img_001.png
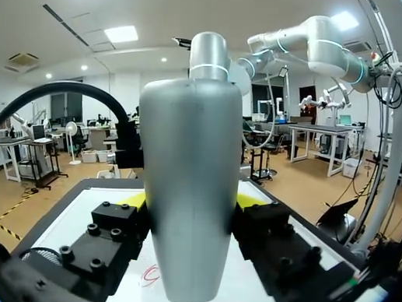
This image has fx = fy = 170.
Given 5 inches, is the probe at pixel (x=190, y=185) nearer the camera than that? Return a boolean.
true
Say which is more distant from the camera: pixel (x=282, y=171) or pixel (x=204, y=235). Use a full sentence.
From the camera's viewpoint, the farther of pixel (x=282, y=171) and pixel (x=204, y=235) is pixel (x=282, y=171).
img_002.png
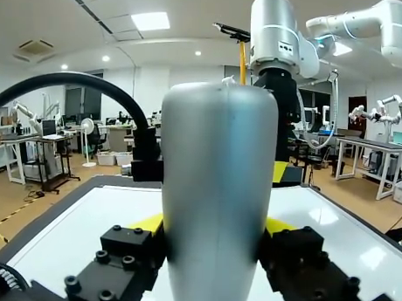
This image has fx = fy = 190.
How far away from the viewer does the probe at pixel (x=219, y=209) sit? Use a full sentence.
The picture puts the probe at pixel (x=219, y=209) at a depth of 2.9 inches.
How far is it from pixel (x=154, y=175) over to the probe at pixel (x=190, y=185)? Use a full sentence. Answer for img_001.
Between pixel (x=154, y=175) and the probe at pixel (x=190, y=185), the distance is 0.8 inches.
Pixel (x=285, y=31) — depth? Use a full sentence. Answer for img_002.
The estimated depth of pixel (x=285, y=31) from the camera is 10.0 inches.
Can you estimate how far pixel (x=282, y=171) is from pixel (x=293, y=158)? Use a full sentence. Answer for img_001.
In the real scene, pixel (x=293, y=158) and pixel (x=282, y=171) are separated by 25.6 inches, point to point.
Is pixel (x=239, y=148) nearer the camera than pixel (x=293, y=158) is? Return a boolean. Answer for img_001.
true
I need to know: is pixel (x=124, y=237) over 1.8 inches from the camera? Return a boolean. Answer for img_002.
true
